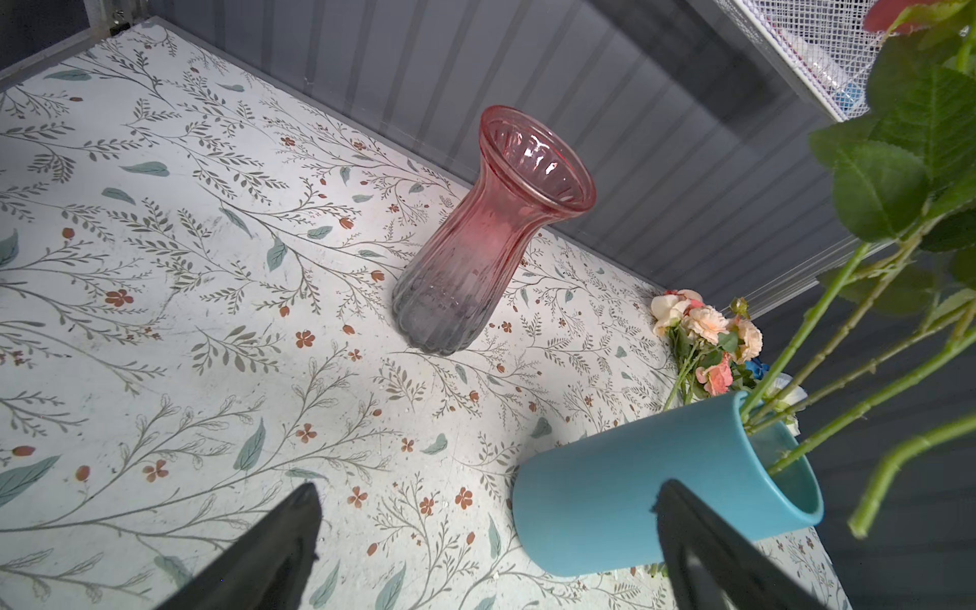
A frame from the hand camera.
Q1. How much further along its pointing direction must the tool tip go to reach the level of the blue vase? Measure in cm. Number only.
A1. 10.3

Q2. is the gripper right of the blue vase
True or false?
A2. false

